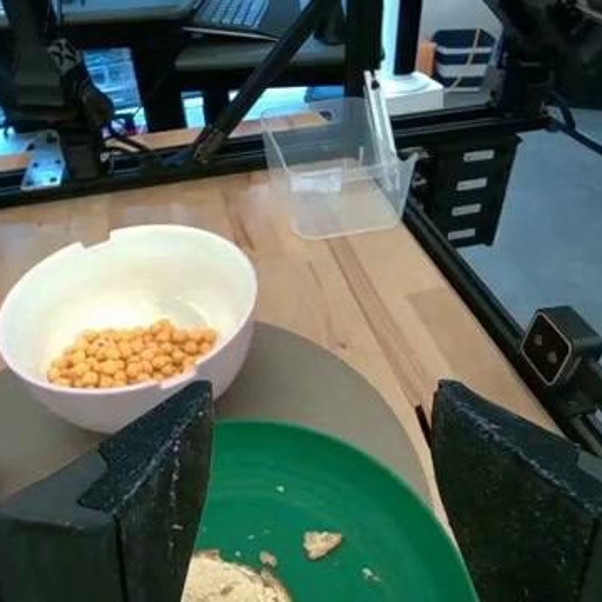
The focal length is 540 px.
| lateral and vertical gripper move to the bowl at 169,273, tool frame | left: 4 inches and down: 3 inches |
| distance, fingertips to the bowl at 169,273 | 14 inches |
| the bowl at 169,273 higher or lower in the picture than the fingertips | higher |
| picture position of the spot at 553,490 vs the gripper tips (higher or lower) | lower |
